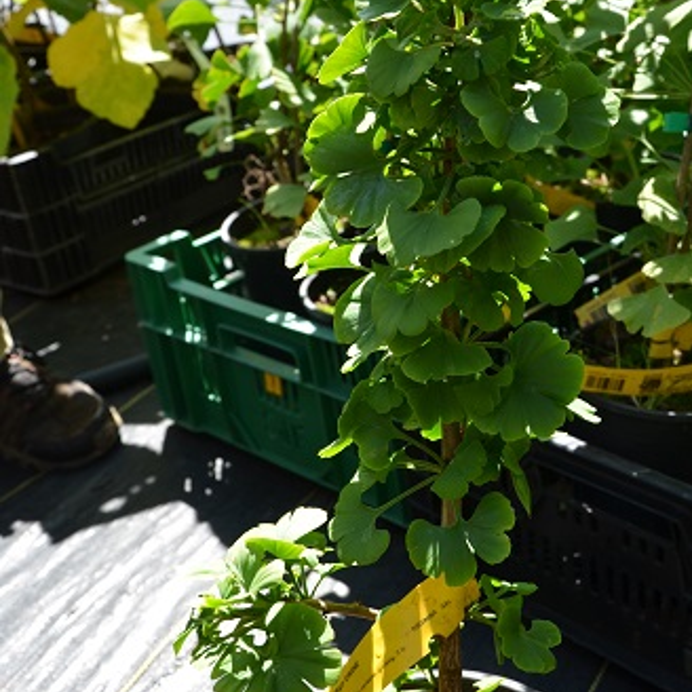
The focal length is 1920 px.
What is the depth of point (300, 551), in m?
1.570
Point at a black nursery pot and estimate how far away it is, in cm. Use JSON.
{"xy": [684, 439], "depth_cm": 197.0}
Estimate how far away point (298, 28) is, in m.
2.395
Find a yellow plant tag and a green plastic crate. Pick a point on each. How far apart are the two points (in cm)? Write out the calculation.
Yellow plant tag: pixel (655, 378), depth ~ 200.4 cm
Green plastic crate: pixel (237, 359), depth ~ 232.5 cm
Difference in the image plane ~ 46.2 cm
Depth difference = 232.5 - 200.4 = 32.1 cm
Straight-line distance = sqrt(difference in the image plane**2 + depth difference**2) = sqrt(46.2**2 + 32.1**2) = 56.3 cm
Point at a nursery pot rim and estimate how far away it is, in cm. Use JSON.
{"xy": [669, 414], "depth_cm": 194.6}
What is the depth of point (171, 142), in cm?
304.2
